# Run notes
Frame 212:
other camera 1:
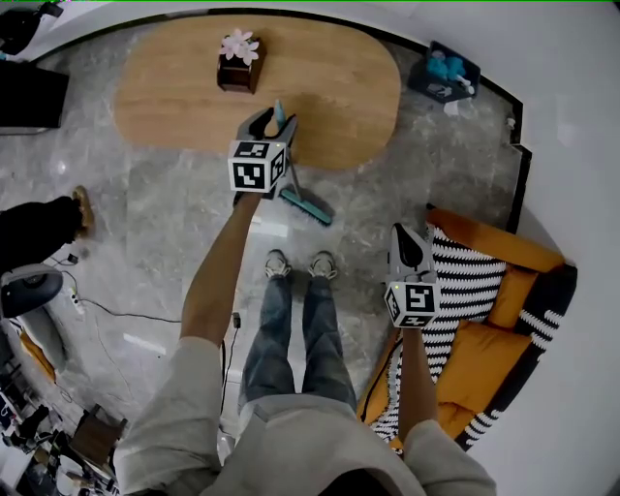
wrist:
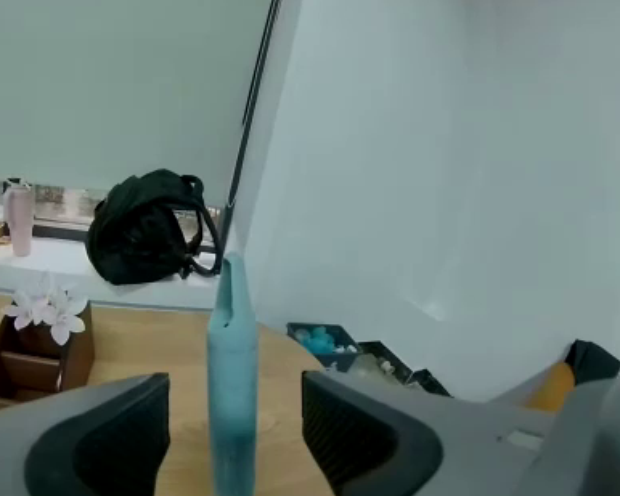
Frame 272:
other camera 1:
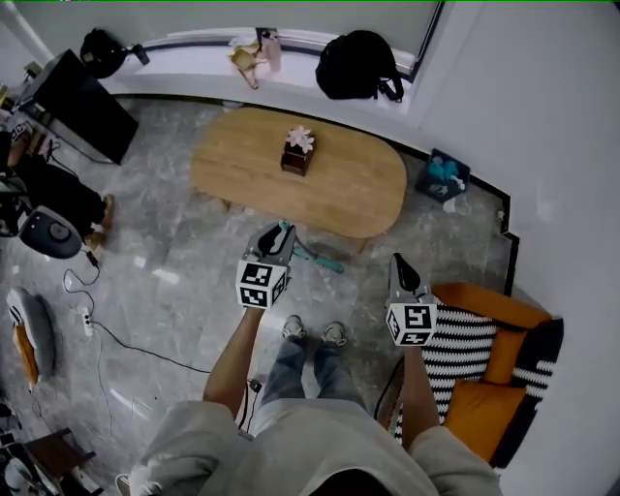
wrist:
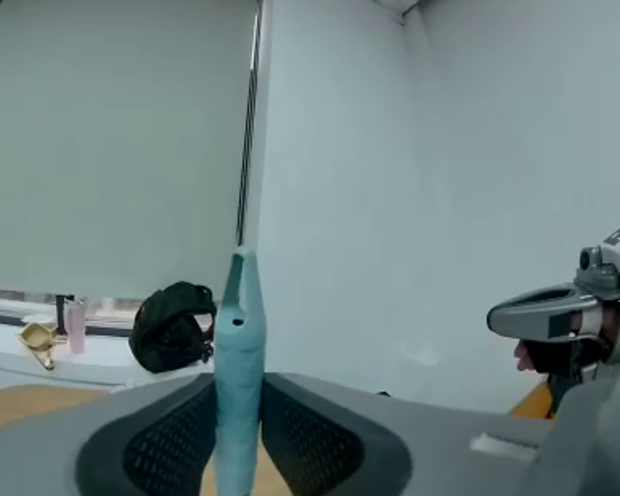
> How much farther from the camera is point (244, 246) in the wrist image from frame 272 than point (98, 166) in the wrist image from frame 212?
52.9 cm.
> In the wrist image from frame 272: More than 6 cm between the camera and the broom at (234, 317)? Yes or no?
Yes.
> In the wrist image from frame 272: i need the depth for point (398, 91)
About 139.5 cm.
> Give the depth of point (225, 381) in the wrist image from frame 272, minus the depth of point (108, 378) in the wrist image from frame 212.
-15.7 cm.
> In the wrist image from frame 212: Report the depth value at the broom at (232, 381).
About 7.1 cm.
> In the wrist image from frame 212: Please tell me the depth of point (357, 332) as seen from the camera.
About 127.2 cm.
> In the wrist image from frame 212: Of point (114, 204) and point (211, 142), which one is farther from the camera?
Point (211, 142).
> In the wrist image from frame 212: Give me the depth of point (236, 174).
About 91.7 cm.
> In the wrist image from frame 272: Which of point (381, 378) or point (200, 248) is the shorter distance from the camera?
Point (200, 248).
